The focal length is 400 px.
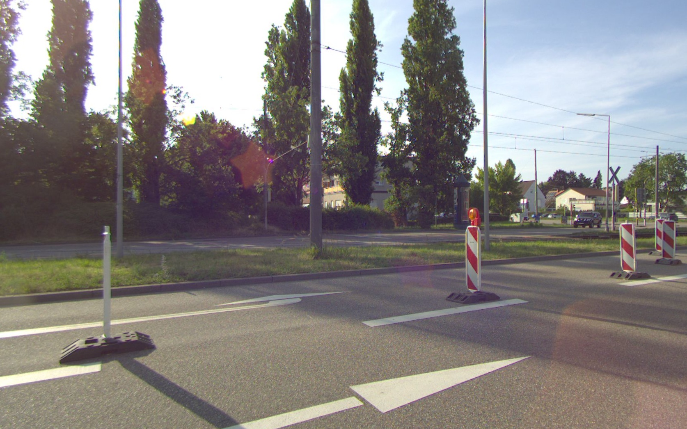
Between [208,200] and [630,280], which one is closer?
[630,280]

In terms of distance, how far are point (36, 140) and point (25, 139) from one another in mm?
2930

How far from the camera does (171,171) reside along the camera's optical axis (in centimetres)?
2696

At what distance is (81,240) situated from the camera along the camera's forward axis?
2105cm

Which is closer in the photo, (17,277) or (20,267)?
(17,277)

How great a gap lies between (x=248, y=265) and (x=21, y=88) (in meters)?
28.8

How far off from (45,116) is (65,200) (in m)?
6.16

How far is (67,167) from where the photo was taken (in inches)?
1451

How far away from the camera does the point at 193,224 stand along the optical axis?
2604 cm

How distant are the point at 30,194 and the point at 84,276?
21.1 m

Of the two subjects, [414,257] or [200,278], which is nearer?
[200,278]

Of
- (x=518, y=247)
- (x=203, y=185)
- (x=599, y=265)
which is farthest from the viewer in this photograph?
(x=203, y=185)

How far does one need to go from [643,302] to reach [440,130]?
41.2 metres

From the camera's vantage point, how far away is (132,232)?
23339 millimetres

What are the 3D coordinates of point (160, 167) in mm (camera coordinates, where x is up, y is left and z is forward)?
(3020, 12314, 27255)

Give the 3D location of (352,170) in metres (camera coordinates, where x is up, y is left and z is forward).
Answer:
(3.17, -0.66, 30.10)

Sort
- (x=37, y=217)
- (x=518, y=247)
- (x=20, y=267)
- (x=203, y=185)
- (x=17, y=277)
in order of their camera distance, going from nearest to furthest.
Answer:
(x=17, y=277)
(x=20, y=267)
(x=518, y=247)
(x=37, y=217)
(x=203, y=185)

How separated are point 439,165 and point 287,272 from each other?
130 ft

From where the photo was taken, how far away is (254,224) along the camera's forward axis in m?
27.5

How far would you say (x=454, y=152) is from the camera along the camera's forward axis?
44.5m

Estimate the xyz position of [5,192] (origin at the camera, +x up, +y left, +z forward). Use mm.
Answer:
(1142, 18609, 22387)

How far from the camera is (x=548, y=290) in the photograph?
23.6 ft

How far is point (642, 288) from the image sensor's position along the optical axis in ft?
24.3
